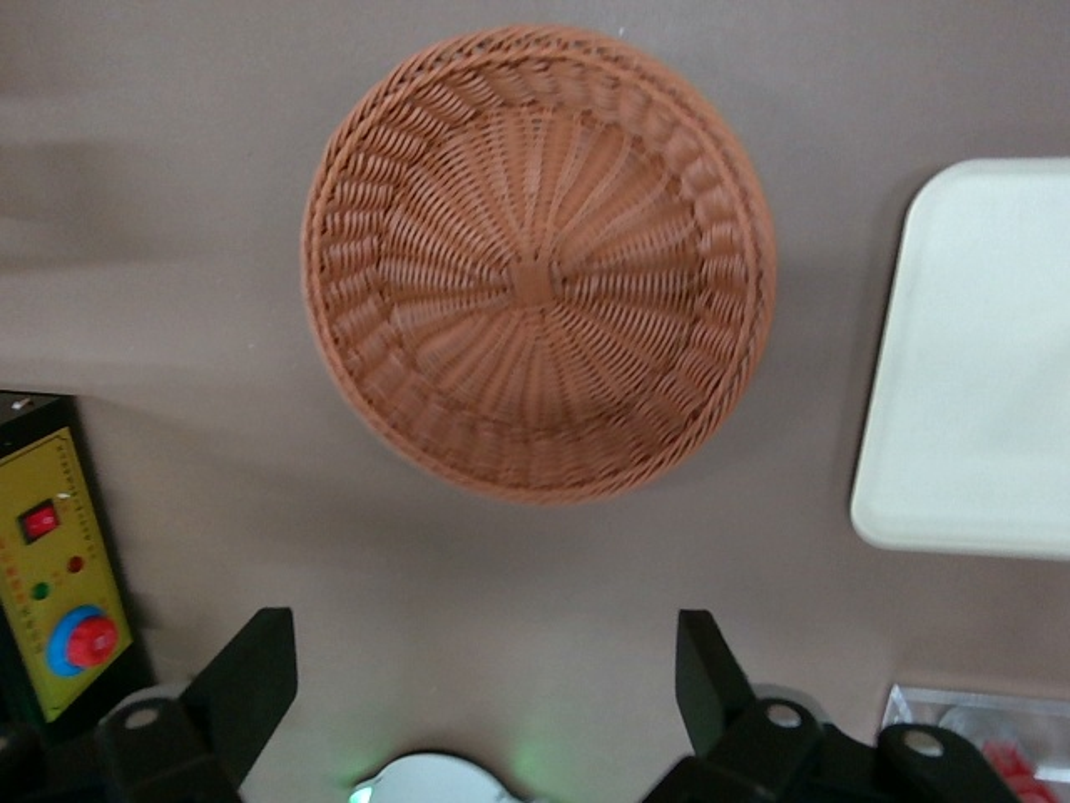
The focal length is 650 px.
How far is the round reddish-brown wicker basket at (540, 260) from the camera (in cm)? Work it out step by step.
Real size ≈ 28.4 cm
Edges: (305, 265), (774, 265)
Size in the image = 774 - 305 = 469 px
Distance = focal length · real size / size in the image = 650 · 28.4 / 469 = 39.4 cm
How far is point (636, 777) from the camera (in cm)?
62.1
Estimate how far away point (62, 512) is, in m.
0.532
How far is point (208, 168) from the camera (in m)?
0.451
